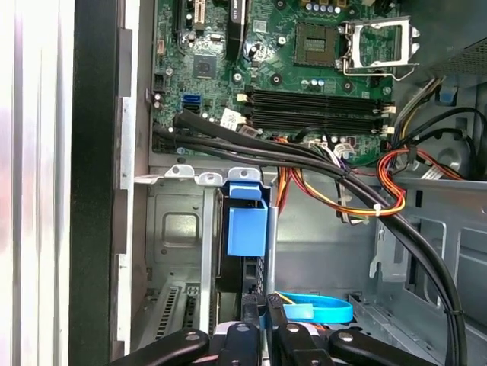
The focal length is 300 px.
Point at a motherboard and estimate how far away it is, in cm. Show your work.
Pixel: (253, 66)
Opposite edges: (153, 71), (392, 83)
Size in pixels = √((392 - 153)² + (83 - 71)²) = 239 px
True size ≈ 24.4 cm
Distance = focal length × true size / size in pixels = 300 × 24.4 / 239 = 30.6 cm
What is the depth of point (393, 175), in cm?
30.8
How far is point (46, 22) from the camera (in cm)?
29.2
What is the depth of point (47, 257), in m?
0.305
